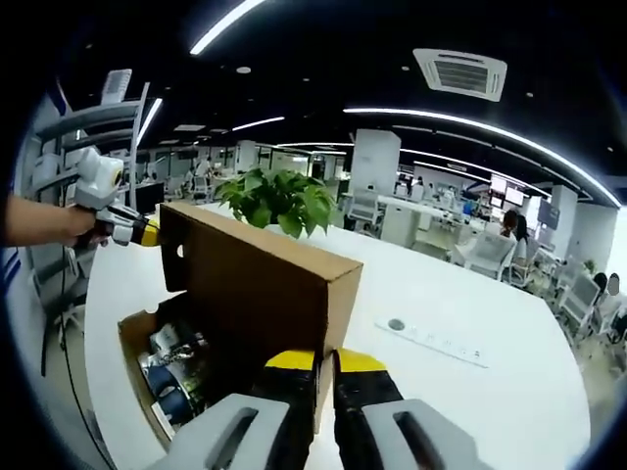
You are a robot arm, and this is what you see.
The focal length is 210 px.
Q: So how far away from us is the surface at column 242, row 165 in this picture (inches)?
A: around 220.5 in
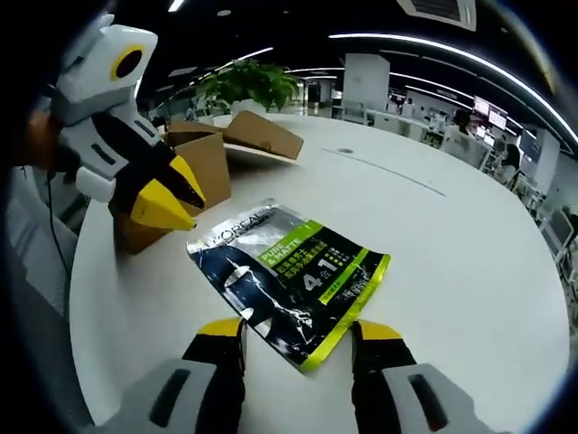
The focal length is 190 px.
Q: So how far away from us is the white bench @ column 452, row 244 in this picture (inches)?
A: around 7.0 in
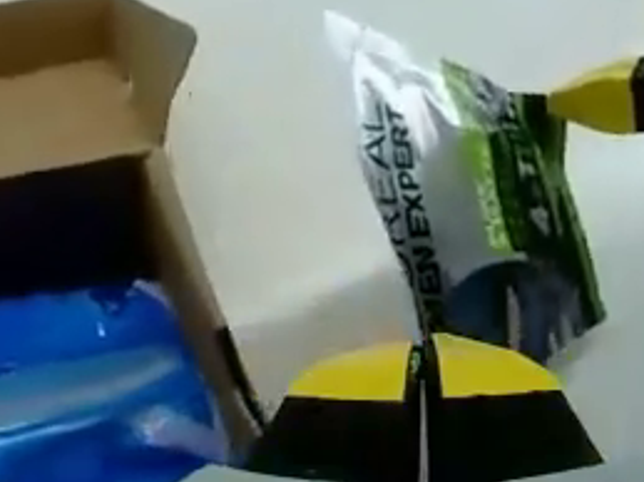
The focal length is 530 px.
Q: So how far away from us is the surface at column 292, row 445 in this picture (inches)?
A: around 3.2 in
